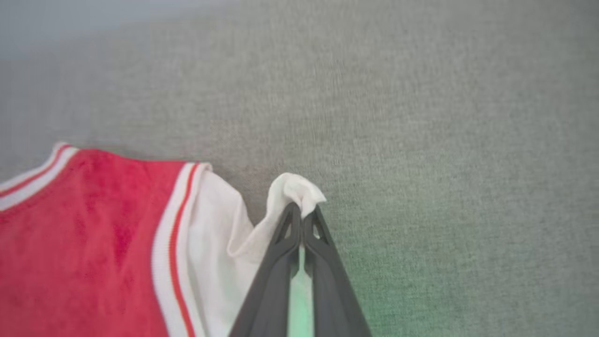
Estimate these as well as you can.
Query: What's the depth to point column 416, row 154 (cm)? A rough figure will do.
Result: approx. 13 cm
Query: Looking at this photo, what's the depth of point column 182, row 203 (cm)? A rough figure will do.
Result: approx. 11 cm
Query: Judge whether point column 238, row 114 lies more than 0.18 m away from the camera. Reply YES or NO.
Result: NO
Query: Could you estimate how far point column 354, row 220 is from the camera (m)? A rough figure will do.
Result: approx. 0.12 m
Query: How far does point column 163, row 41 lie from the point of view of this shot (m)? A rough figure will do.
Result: approx. 0.17 m
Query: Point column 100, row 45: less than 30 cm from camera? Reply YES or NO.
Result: YES
